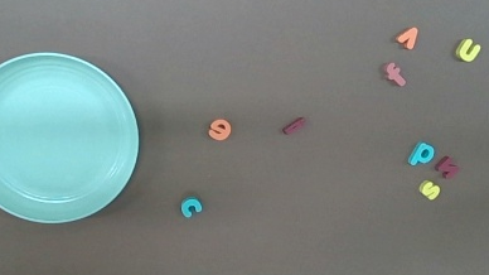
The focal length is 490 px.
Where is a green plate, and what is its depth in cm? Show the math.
Location: (48, 139)
Edges: (49, 53), (49, 222)
Size in the image = 222 - 53 = 169 px
True size ≈ 19.6 cm
Depth = focal length * true size / size in the image = 490 * 19.6 / 169 = 56.8 cm
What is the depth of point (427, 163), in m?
0.631
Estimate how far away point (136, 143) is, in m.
0.559
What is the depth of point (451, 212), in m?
0.652
